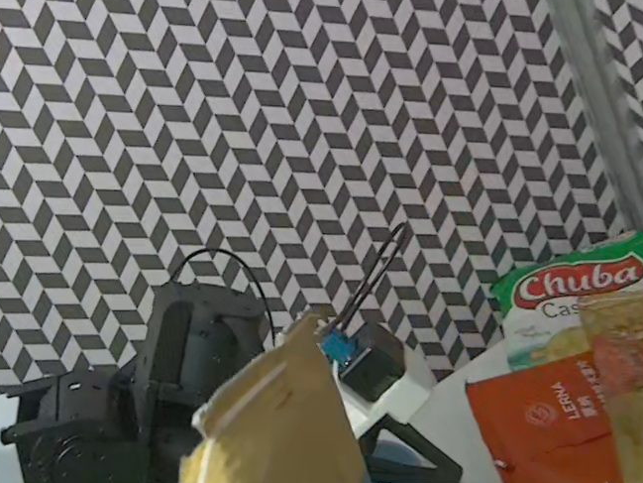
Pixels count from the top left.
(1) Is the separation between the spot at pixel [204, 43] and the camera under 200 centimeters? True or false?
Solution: True
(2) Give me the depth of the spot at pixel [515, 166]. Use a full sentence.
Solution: The distance between the lens and the spot at pixel [515, 166] is 84.1 centimeters.
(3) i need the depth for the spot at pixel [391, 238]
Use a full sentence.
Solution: The spot at pixel [391, 238] lies at roughly 80.6 centimeters from the camera.
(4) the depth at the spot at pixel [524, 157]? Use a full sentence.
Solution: The distance between the lens and the spot at pixel [524, 157] is 84.2 centimeters.
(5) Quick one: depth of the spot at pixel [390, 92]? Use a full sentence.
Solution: From the viewpoint of this photo, the spot at pixel [390, 92] is 76.0 centimeters away.
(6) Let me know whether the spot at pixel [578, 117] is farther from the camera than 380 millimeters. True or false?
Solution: True
